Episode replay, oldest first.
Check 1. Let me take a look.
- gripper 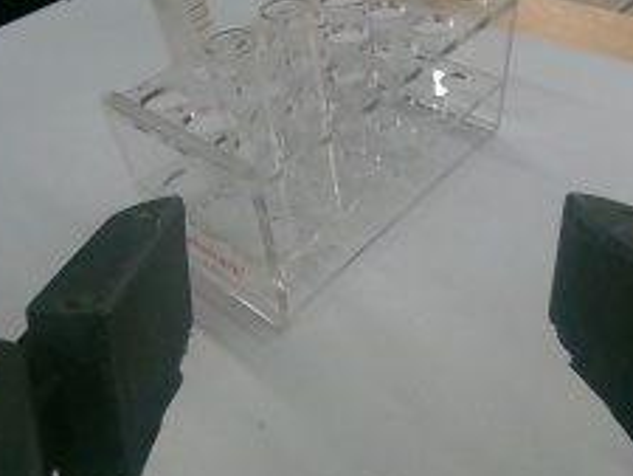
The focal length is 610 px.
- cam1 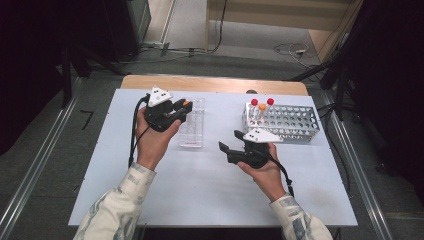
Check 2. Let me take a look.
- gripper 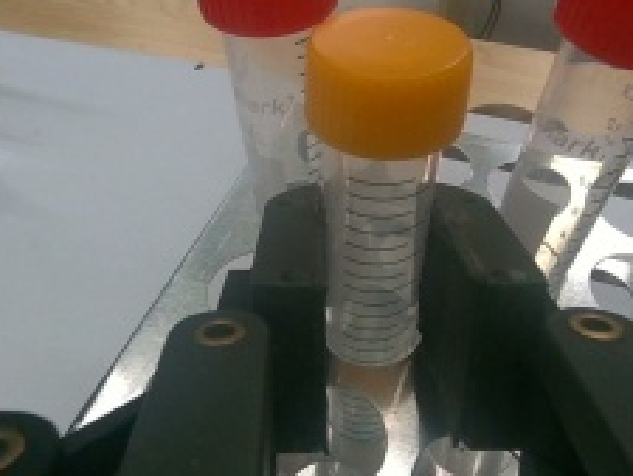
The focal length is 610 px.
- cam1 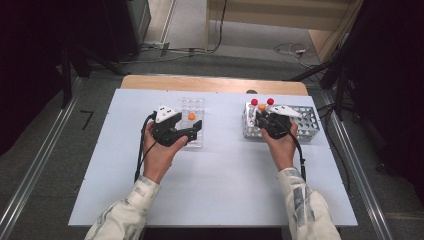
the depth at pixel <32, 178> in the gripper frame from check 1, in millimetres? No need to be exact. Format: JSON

{"value_mm": 310}

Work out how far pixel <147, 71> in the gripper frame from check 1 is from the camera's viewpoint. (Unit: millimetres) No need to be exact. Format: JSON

{"value_mm": 378}

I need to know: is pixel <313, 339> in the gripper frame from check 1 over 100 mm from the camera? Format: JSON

{"value": true}

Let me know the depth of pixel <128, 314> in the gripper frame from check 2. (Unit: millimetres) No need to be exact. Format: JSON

{"value_mm": 205}

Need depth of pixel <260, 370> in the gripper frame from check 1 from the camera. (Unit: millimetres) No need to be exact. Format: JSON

{"value_mm": 217}

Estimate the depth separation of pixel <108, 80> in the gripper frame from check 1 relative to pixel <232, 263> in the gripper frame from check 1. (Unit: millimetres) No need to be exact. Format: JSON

{"value_mm": 150}

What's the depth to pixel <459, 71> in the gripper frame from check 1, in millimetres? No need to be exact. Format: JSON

{"value_mm": 288}

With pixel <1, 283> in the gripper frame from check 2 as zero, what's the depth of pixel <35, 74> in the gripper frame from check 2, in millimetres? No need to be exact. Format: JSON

{"value_mm": 90}

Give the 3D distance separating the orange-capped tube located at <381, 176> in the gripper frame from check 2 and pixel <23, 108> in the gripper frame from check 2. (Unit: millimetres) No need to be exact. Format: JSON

{"value_mm": 261}

